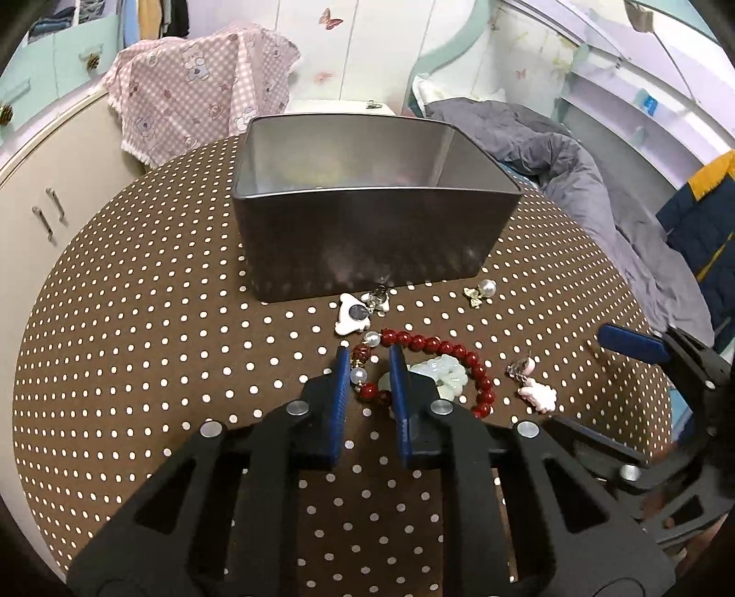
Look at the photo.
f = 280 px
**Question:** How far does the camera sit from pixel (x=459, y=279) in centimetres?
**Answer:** 17.4

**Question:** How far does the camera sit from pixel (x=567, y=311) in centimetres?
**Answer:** 17.2

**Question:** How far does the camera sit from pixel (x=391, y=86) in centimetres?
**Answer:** 131.0

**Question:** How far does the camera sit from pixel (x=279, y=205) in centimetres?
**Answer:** 9.9

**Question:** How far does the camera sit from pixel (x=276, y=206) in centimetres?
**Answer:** 9.8

